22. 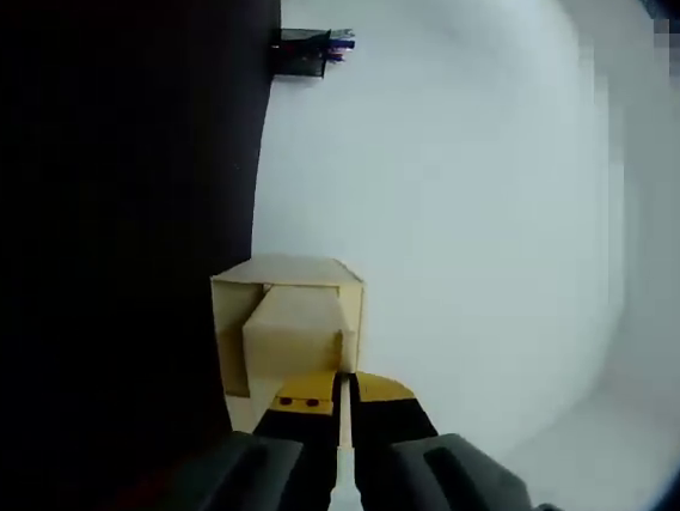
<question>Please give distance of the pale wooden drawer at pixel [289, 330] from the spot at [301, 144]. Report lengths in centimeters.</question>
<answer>38.3 cm</answer>
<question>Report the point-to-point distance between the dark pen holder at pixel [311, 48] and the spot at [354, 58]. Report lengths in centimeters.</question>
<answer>14.1 cm</answer>
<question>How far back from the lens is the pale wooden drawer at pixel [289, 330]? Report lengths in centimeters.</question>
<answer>12.0 cm</answer>
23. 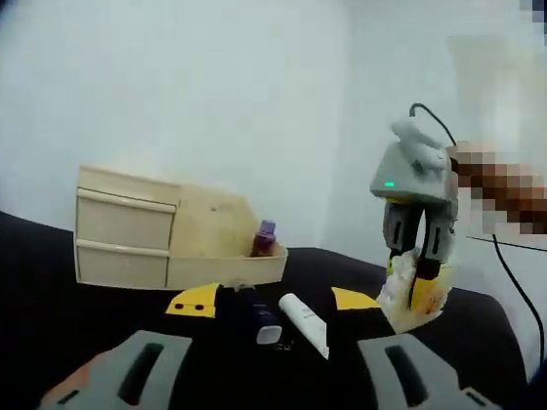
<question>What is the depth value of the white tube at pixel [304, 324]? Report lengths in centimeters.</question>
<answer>21.6 cm</answer>
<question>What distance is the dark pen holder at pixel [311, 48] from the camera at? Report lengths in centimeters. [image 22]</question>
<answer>31.6 cm</answer>
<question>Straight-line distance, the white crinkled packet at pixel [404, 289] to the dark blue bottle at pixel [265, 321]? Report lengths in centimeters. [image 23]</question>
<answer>15.2 cm</answer>
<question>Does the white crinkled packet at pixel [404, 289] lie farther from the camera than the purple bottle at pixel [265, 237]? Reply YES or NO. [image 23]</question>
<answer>NO</answer>
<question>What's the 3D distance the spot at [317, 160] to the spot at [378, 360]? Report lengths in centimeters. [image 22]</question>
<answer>39.8 cm</answer>
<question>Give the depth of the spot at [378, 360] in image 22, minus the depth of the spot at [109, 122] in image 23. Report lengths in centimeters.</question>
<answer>17.3 cm</answer>
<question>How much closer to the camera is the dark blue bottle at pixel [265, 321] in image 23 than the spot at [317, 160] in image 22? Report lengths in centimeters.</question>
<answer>23.4 cm</answer>
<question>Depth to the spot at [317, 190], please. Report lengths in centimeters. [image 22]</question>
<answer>43.0 cm</answer>
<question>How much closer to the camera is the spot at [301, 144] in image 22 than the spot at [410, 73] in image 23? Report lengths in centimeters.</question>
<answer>10.8 cm</answer>
